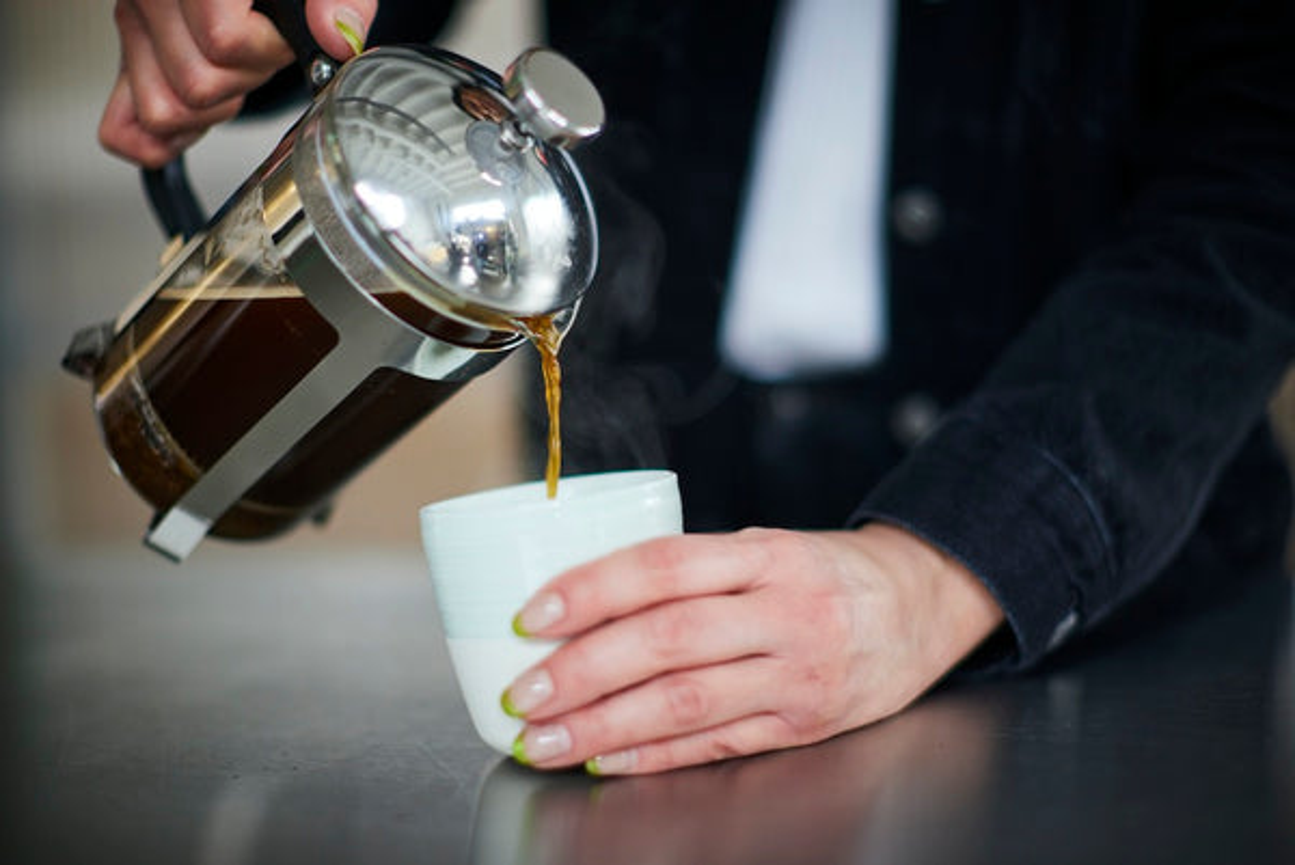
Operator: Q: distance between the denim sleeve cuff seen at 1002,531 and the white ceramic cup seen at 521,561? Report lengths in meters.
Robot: 0.209 metres.
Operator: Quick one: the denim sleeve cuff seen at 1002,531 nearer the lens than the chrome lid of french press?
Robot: No.
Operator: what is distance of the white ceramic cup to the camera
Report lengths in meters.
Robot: 0.612 metres.
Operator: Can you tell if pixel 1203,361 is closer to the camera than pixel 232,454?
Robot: No.
